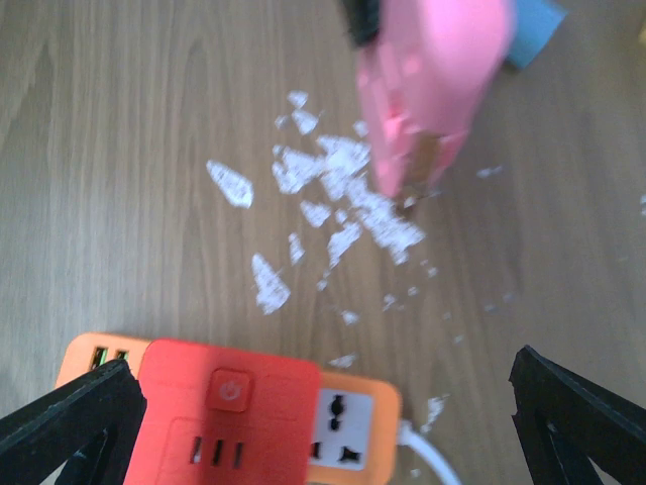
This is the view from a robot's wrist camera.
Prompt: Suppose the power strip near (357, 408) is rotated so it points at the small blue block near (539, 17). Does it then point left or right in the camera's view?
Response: right

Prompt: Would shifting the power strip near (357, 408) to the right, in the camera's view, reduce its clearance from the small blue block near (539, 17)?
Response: yes

